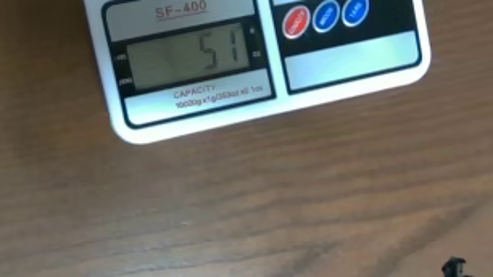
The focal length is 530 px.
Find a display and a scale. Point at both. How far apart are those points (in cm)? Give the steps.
Display: at (198, 53), depth ≈ 22.6 cm
Scale: at (253, 0), depth ≈ 22.9 cm
Gap across the image ≈ 3.4 cm
Depth gap = 22.9 - 22.6 = 0.3 cm
Straight-line distance = √(gap across the image² + depth gap²) = √(3.4² + 0.3²) = 3.4 cm
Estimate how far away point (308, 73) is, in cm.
23.4
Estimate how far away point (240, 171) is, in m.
0.24
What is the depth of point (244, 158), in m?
0.24
